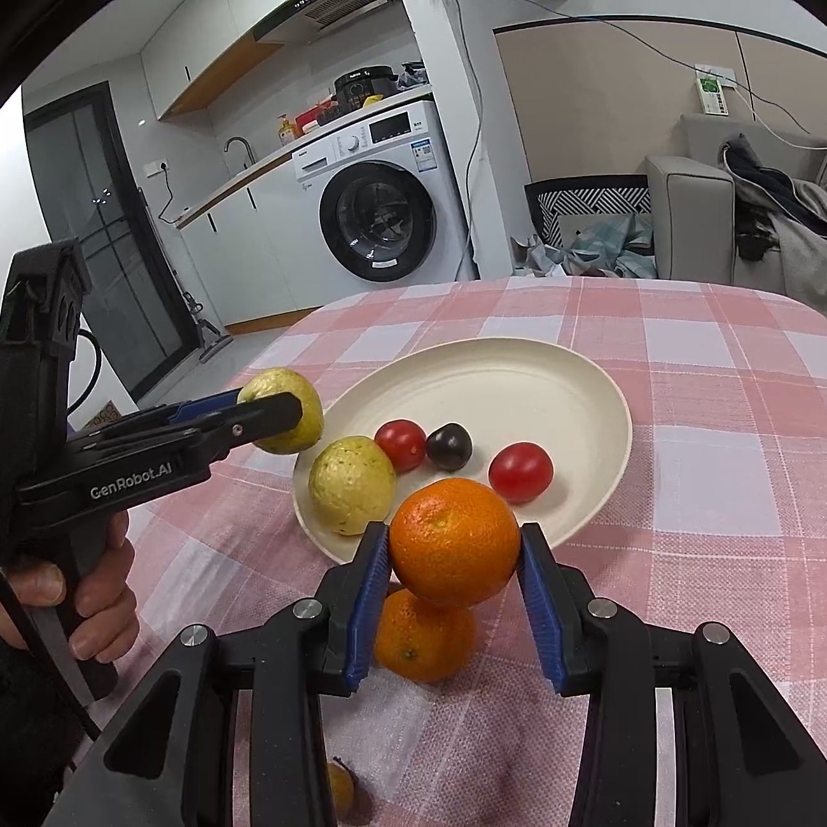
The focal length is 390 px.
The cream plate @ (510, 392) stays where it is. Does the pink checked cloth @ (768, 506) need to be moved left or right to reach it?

Left

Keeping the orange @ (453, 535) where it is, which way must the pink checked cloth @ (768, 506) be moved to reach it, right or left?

Left

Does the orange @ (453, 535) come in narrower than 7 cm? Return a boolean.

True

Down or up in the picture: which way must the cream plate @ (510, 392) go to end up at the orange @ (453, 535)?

Down

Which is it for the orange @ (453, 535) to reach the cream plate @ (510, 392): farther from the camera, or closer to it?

Farther

